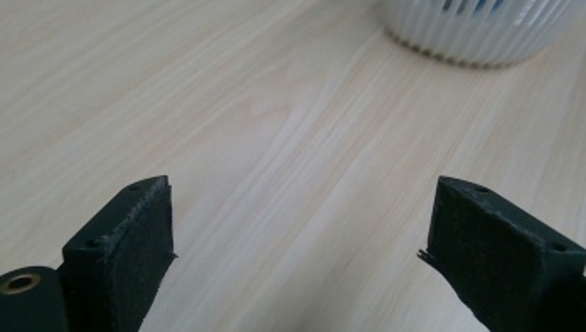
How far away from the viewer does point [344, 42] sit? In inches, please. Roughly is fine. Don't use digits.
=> ten inches
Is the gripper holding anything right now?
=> No, nothing
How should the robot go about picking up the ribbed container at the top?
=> Grip it gently by the rim or side and keep it upright so that anything inside doesn't spill.
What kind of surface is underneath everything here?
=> It's a flat, pale surface with a wood-grain pattern.
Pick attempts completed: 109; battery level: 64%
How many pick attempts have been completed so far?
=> 109 pick attempts have been completed.
